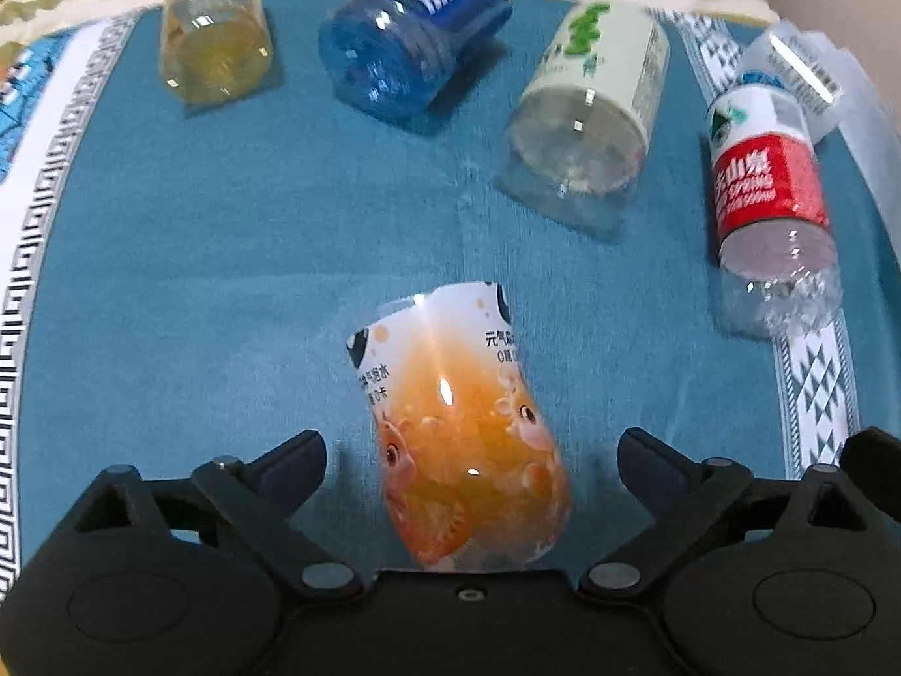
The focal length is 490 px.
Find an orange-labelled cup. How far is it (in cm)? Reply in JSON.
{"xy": [461, 433], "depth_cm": 13.3}
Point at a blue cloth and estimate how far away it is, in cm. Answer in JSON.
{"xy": [233, 263], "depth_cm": 19.8}
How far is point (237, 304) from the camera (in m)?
0.193
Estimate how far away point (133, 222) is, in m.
0.196
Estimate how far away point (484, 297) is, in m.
0.149
